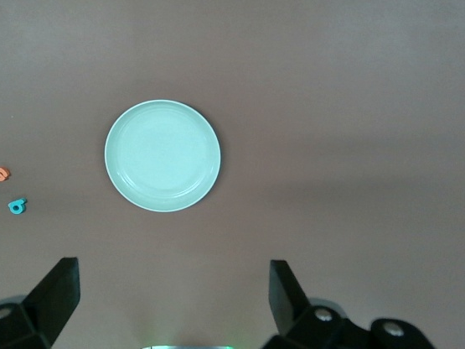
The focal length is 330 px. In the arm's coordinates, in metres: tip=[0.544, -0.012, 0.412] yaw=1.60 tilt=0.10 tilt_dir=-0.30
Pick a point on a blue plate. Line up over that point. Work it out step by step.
Blue plate: pixel (162, 145)
Spot straight below the gripper: (197, 134)
Offset right in the picture ≈ -0.063 m
Offset up in the picture ≈ -0.018 m
Picture right, in the arm's axes = (cos(yaw), sin(yaw)) = (cos(1.60), sin(1.60)) = (-0.029, 1.000)
Picture up, in the arm's axes = (-sin(yaw), cos(yaw)) = (-1.000, -0.029)
Move = offset right * picture right + offset up * picture up = -0.063 * (-0.029, 1.000) + (-0.018) * (-1.000, -0.029) = (0.020, -0.062) m
Goal = tip + move = (0.544, -0.012) + (0.020, -0.062) = (0.564, -0.074) m
Length of the move = sqrt(0.020^2 + (-0.062)^2) = 0.065 m
Lined up to begin with (within 0.02 m)? 0.065 >= 0.02, so no
